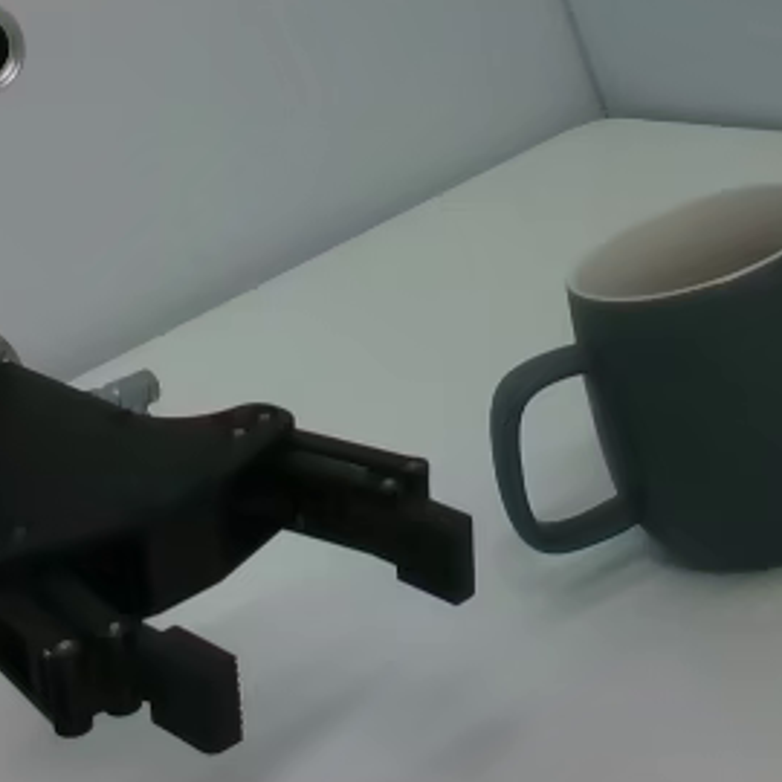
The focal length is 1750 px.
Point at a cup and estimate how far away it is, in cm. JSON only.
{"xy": [742, 360], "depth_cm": 46.7}
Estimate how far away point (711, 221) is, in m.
0.527
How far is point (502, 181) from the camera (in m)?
0.956
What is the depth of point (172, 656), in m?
0.350
